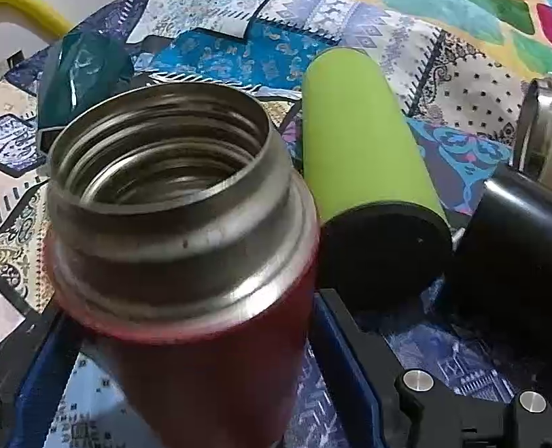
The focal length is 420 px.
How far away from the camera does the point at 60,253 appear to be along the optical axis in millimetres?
74

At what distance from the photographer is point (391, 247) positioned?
0.535ft

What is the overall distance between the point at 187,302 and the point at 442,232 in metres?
0.121

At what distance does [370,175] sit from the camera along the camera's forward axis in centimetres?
16.6

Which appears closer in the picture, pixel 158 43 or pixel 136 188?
pixel 136 188

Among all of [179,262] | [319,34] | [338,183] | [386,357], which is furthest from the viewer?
[319,34]

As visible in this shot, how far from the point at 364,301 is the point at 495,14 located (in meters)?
0.553

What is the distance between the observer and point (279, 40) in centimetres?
48.6

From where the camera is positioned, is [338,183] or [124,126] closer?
[124,126]

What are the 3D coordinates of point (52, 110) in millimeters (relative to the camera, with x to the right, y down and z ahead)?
(-147, -76, 245)

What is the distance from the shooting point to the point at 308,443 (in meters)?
0.149

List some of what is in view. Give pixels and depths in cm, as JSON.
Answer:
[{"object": "red flask cup", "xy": [206, 356], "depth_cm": 7.6}]

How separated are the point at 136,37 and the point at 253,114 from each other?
634 millimetres

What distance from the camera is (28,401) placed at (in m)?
0.065

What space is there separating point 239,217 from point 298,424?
12.0cm

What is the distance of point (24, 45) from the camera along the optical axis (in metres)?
1.127

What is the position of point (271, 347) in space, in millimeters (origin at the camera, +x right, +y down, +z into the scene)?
(0, 26, 86)

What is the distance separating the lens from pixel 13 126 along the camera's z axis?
479 mm
